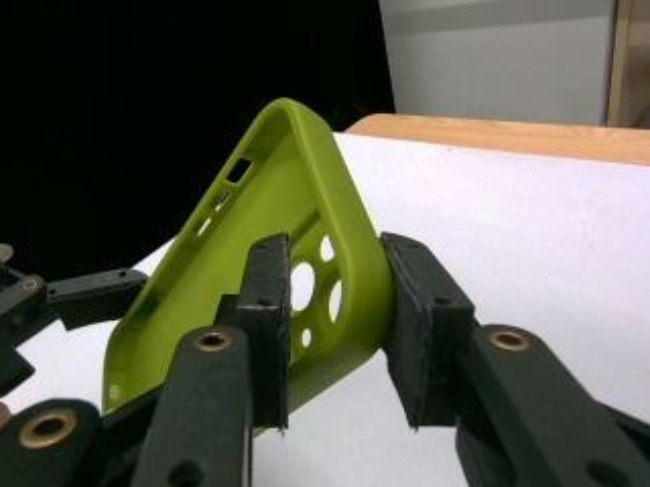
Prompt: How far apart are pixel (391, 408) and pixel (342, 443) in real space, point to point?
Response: It's about 34mm.

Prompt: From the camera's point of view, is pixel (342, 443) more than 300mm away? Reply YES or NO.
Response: NO

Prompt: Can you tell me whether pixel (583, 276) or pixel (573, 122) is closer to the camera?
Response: Should be pixel (583, 276).

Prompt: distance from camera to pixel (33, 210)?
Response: The depth is 946mm.

